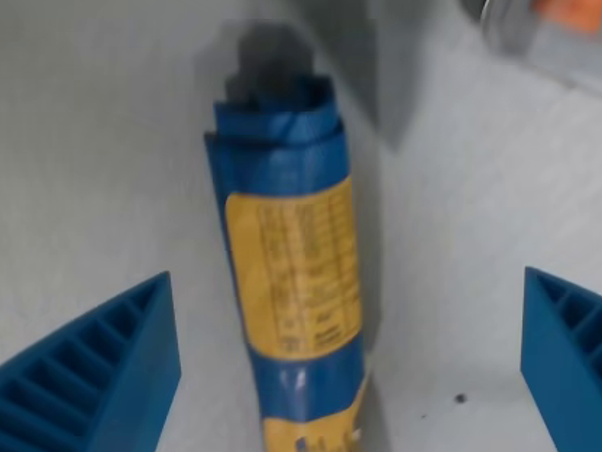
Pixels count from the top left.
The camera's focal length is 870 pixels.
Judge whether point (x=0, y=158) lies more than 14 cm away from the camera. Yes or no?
yes
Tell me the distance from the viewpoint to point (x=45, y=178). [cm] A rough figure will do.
roughly 26 cm
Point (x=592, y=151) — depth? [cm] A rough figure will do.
roughly 25 cm
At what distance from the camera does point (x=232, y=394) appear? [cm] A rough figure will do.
roughly 29 cm
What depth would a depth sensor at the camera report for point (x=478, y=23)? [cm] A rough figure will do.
roughly 24 cm
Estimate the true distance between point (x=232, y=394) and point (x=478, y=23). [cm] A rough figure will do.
roughly 14 cm
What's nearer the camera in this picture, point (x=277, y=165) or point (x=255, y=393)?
point (x=277, y=165)
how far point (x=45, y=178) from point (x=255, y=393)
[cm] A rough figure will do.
roughly 9 cm
